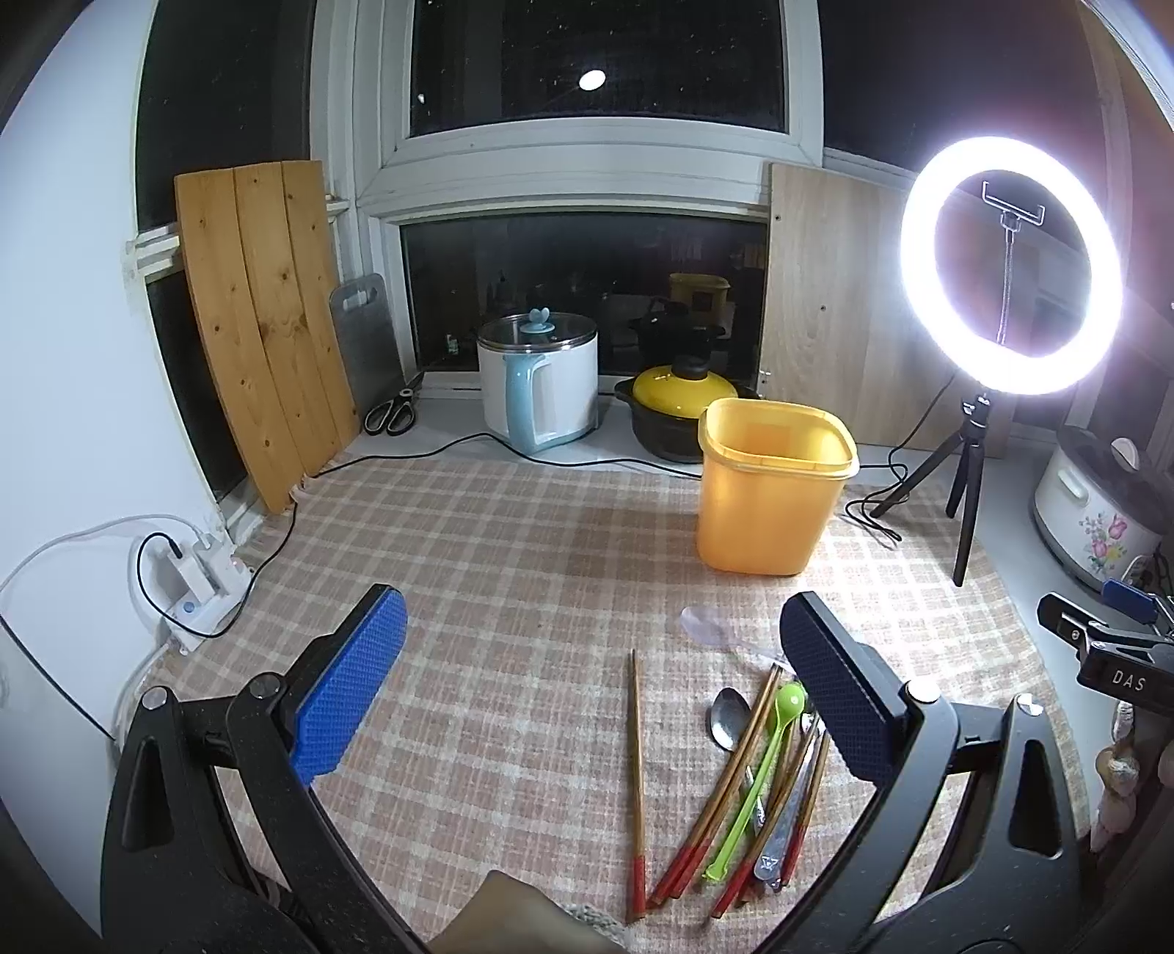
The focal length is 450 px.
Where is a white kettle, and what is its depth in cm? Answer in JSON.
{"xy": [540, 359], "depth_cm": 53.6}
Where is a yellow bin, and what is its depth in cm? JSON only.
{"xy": [776, 472], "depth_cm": 33.3}
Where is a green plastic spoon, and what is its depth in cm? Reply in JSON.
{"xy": [789, 700], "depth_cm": 28.6}
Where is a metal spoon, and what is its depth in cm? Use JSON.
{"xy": [727, 717], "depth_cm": 29.0}
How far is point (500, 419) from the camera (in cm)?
59.4
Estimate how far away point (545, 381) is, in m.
0.555
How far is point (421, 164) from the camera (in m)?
0.548
